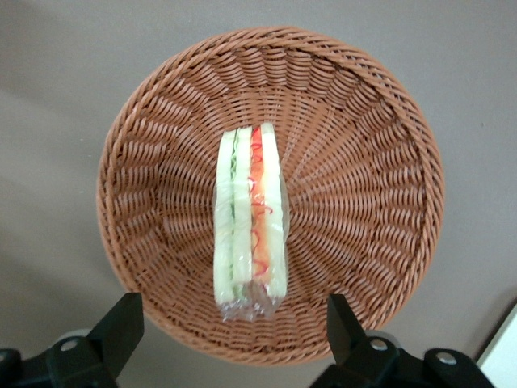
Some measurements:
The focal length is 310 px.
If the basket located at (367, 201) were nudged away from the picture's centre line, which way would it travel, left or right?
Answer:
right
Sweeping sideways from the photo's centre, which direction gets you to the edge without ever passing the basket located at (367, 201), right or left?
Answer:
left
